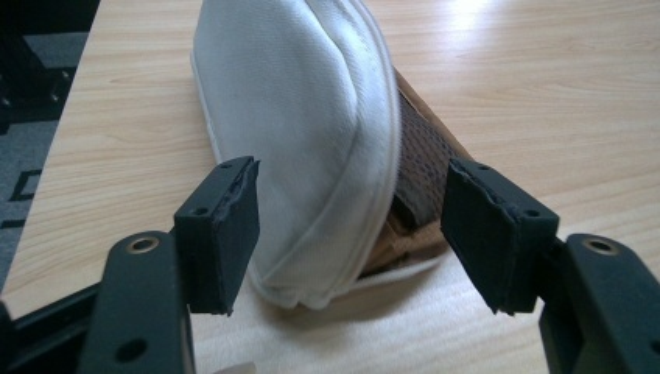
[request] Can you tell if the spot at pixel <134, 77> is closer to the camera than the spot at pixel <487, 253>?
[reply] No.
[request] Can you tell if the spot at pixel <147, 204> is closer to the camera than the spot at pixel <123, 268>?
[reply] No.
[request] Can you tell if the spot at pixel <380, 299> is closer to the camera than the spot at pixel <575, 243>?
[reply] No.
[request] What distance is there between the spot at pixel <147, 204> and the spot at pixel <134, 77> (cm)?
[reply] 13.1
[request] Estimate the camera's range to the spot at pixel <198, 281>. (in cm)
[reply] 7.7
